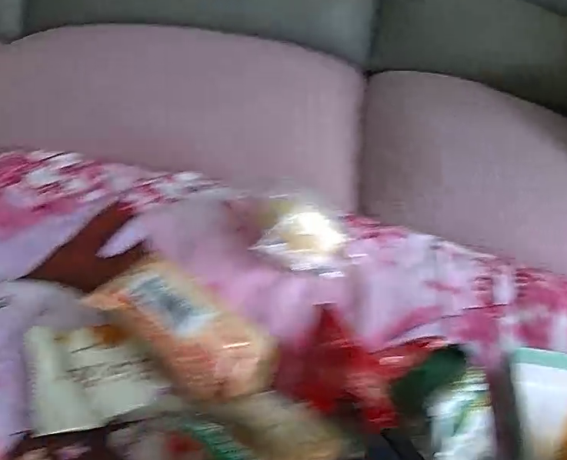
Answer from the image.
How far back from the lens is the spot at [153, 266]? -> 0.24 m.
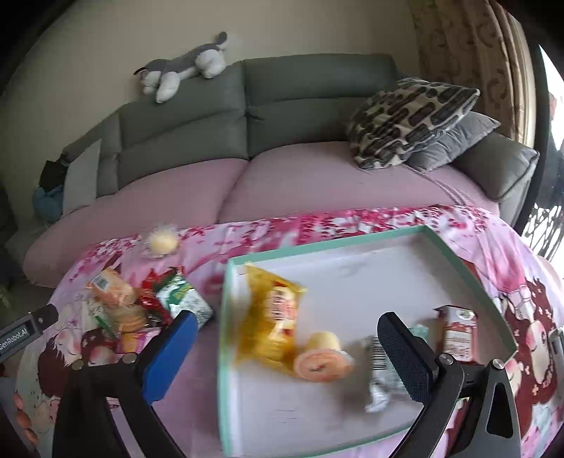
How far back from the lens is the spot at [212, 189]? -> 0.61 m.
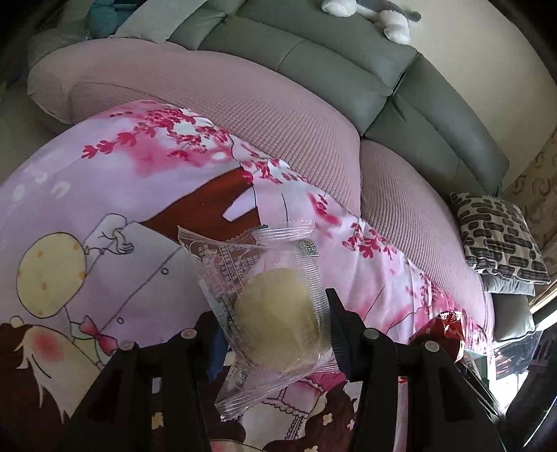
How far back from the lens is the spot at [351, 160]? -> 0.44 m.
